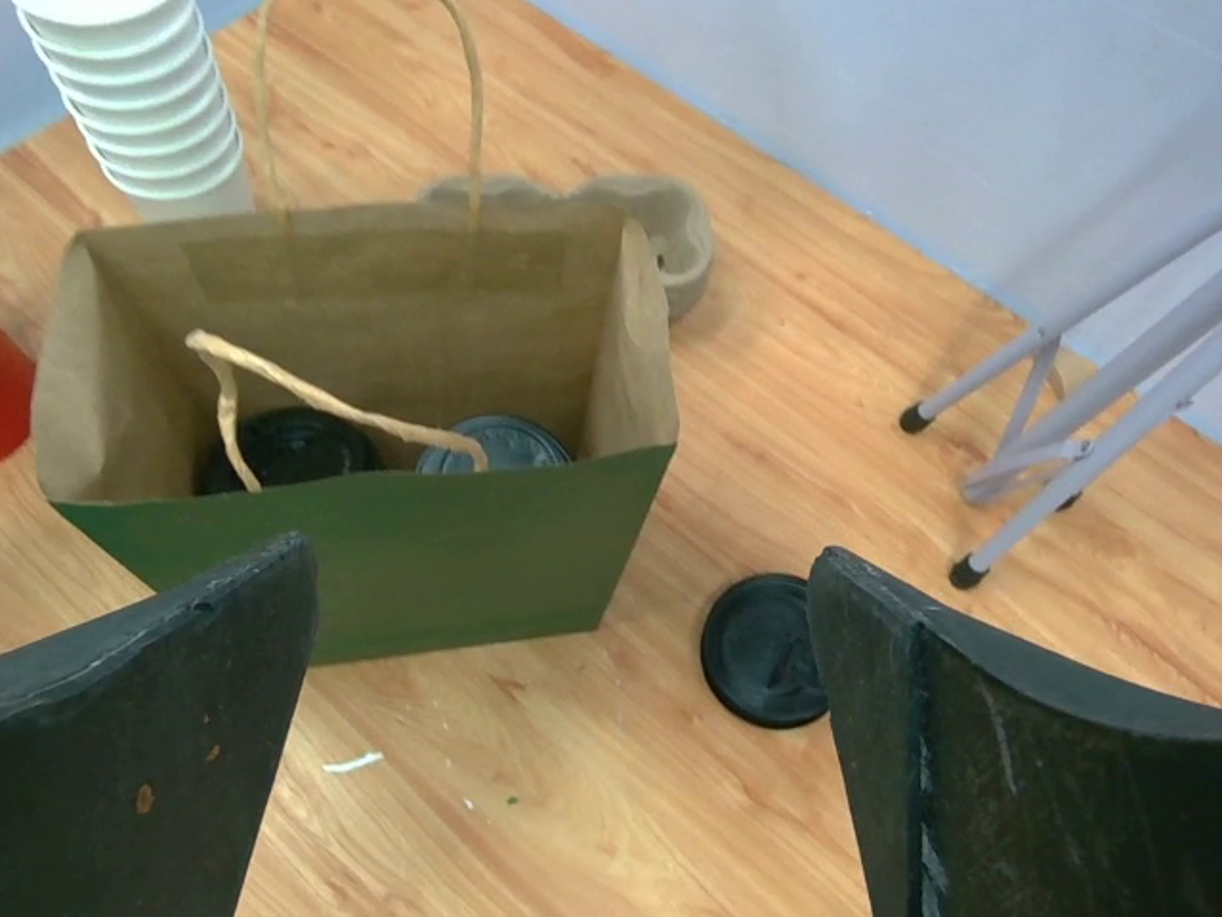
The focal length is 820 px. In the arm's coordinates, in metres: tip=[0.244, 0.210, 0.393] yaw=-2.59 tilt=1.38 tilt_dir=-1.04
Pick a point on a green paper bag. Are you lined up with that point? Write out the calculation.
Green paper bag: at (447, 323)
Where the gripper would land if lowered vertically: (518, 793)
Offset right in the picture ≈ -0.046 m
Offset up in the picture ≈ 0.183 m
Picture right, in the arm's axes = (cos(yaw), sin(yaw)) = (cos(-2.59), sin(-2.59)) = (-0.852, -0.524)
Picture up, in the arm's axes = (-sin(yaw), cos(yaw)) = (0.524, -0.852)
Move = offset right × picture right + offset up × picture up = -0.046 × (-0.852, -0.524) + 0.183 × (0.524, -0.852) = (0.135, -0.132) m
Goal = tip + move = (0.244, 0.210) + (0.135, -0.132) = (0.379, 0.078) m
Length of the move = √(0.135² + (-0.132)²) = 0.189 m
Lined up (within 0.02 m)? 0.189 ≥ 0.02, so no
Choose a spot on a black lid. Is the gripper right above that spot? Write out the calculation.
Black lid: at (300, 444)
Where the gripper would land if lowered vertically: (518, 793)
Offset right in the picture ≈ -0.121 m
Offset up in the picture ≈ 0.150 m
Picture right, in the arm's axes = (cos(yaw), sin(yaw)) = (cos(-2.59), sin(-2.59)) = (-0.852, -0.524)
Picture up, in the arm's axes = (-sin(yaw), cos(yaw)) = (0.524, -0.852)
Move = offset right × picture right + offset up × picture up = -0.121 × (-0.852, -0.524) + 0.150 × (0.524, -0.852) = (0.182, -0.064) m
Goal = tip + move = (0.244, 0.210) + (0.182, -0.064) = (0.426, 0.146) m
Length of the move = √(0.182² + (-0.064)²) = 0.193 m
Lined up (within 0.02 m)? 0.193 ≥ 0.02, so no
